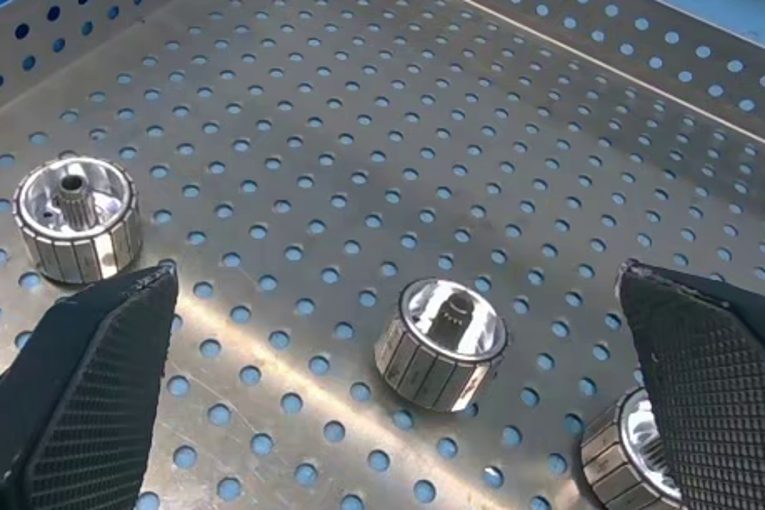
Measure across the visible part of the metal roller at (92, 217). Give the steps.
Physical size ≈ 3.7 cm
Edge pixels: (21, 228), (136, 211)
Size in pixels = √((136 − 21)² + (228 − 211)²) = 116 px
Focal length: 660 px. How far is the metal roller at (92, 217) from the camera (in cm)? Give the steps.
Depth = focal length × physical size / size in pixels = 660 × 3.7 / 116 = 21.1 cm
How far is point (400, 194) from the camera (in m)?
0.285
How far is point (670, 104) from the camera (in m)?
0.360
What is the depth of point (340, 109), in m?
0.313
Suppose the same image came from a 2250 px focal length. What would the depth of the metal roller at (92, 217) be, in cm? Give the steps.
Depth = focal length × physical size / size in pixels = 2250 × 3.7 / 116 = 71.8 cm
